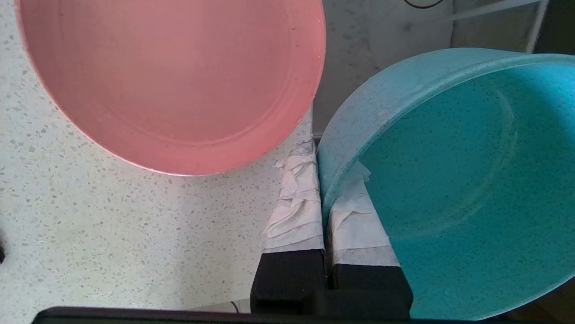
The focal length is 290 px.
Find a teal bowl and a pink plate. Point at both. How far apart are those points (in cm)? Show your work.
Teal bowl: at (456, 124), depth ≈ 15.0 cm
Pink plate: at (180, 78), depth ≈ 23.2 cm
Gap across the image ≈ 17.9 cm
Depth gap = 23.2 - 15.0 = 8.2 cm
Straight-line distance = √(gap across the image² + depth gap²) = √(17.9² + 8.2²) = 19.7 cm
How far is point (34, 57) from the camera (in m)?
0.188
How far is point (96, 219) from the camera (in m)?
0.264
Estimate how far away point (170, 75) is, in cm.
23.0
